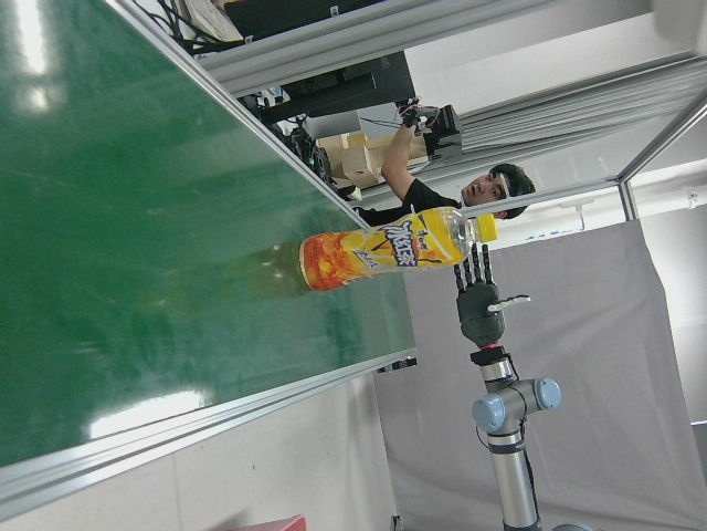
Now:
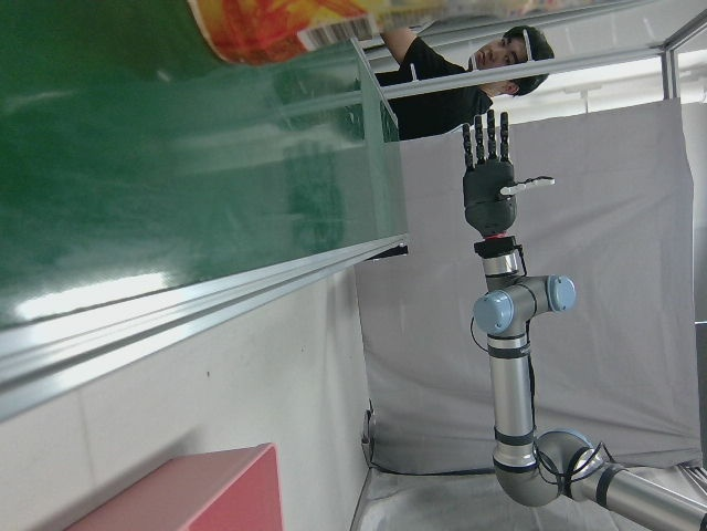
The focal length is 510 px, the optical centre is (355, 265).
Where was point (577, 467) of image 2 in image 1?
out of view
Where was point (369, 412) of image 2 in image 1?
[395, 517]
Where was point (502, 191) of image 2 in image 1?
[489, 309]
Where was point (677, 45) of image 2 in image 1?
[629, 177]
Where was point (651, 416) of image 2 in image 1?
[664, 511]
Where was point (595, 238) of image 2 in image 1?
[585, 342]
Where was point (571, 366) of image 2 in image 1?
[580, 464]
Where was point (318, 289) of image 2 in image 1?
[340, 399]
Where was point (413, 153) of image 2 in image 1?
[416, 277]
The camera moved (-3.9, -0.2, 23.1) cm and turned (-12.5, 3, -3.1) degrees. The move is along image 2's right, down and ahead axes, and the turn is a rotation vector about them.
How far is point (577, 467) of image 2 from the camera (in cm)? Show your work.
Same point in image 1: out of view, so can't triangulate
Depth ≈ 106.3 cm
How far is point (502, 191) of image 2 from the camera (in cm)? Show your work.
Same point in image 1: (489, 309)
Lens distortion: small
With the camera's turn undone = (489, 309) rotated by (12.5, -3, 3.1) degrees = (462, 204)
Parallax in x = 462 − 502 = -40 px
Pixels from centre = 462 − 355 = 107 px
Depth = (focal length × move right − pixels from centre × move ahead) ÷ parallax = (510 × (-3.9) − 107 × 23.1) ÷ (-40) = (-1989 − 2471.7) ÷ (-40) = -4460.7 ÷ (-40) = 111.5 cm
